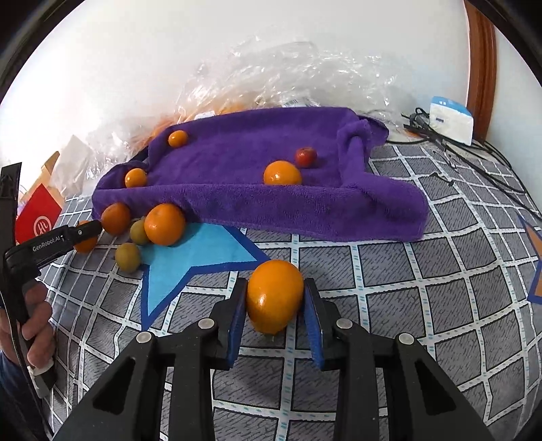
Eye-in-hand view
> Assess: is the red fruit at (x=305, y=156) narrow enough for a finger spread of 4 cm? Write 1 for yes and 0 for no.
1
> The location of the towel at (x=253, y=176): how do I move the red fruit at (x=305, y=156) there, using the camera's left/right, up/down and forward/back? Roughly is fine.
5 cm left, then 2 cm down, then 2 cm forward
